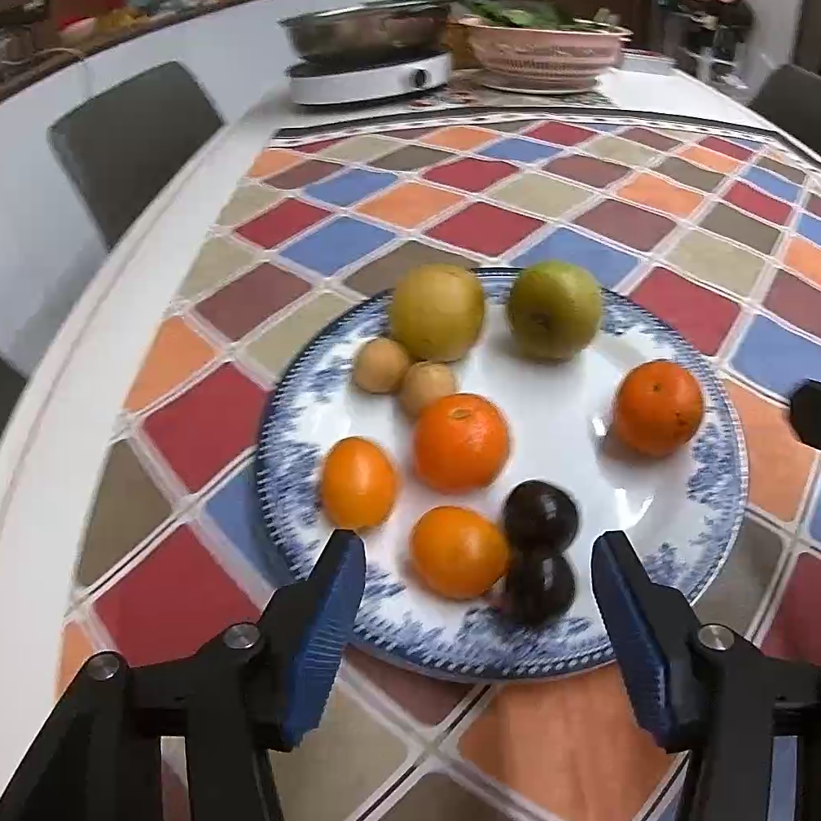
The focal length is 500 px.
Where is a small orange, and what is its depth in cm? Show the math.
Pixel: (457, 550)
Endpoints: (408, 553), (509, 553)
Size in the image = 509 − 408 = 101 px
Real size ≈ 3.5 cm
Distance = focal length × real size ÷ size in the image = 500 × 3.5 ÷ 101 = 17.3 cm
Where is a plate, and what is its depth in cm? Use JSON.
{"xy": [715, 503], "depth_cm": 18.8}
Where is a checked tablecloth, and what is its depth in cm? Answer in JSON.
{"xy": [550, 724], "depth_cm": 14.8}
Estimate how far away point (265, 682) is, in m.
0.071
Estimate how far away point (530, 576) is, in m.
0.156
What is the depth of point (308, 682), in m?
0.076
